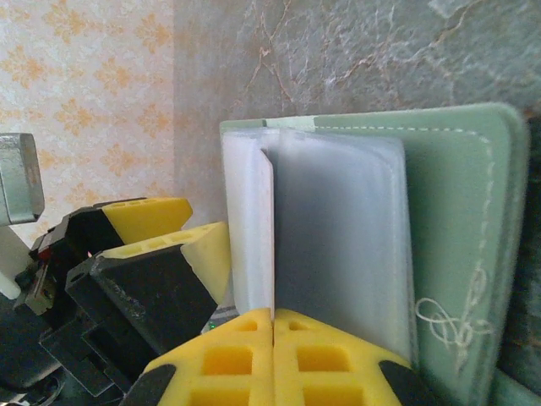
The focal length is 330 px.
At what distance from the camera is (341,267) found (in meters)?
0.09

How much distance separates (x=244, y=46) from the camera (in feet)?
0.58

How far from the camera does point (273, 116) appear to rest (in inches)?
5.58

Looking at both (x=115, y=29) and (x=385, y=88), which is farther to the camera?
(x=115, y=29)

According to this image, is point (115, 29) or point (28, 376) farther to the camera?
point (115, 29)

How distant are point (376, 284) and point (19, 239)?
20.6cm

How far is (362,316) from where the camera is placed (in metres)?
0.08

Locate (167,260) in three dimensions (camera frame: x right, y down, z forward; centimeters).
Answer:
(-4.6, 2.6, 14.3)

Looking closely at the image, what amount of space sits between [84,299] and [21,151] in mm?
75

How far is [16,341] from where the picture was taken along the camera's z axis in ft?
0.52

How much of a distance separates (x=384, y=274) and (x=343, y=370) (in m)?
0.02

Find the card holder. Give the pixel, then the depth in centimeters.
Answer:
(456, 194), 5.5 centimeters

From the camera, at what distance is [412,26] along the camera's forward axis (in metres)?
0.07

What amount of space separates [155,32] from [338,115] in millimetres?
555

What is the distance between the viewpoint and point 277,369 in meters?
0.06

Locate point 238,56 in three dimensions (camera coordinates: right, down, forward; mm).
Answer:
(-20, -81, 186)

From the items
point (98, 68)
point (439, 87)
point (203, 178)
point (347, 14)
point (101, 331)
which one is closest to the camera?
point (439, 87)

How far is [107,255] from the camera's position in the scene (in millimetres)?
144
